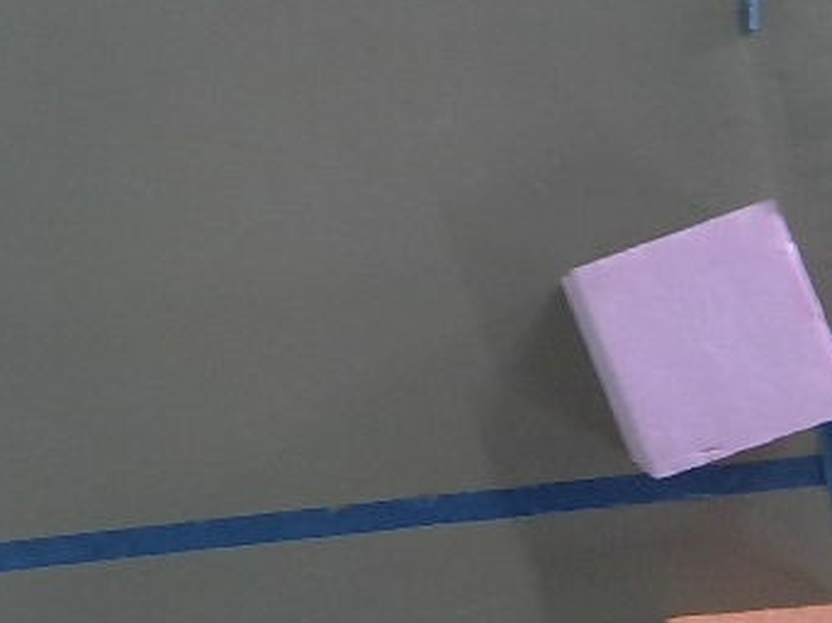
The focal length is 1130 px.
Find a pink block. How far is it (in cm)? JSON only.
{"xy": [709, 337], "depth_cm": 31.9}
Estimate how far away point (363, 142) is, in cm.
39.7
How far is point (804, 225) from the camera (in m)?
0.374
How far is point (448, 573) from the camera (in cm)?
37.6
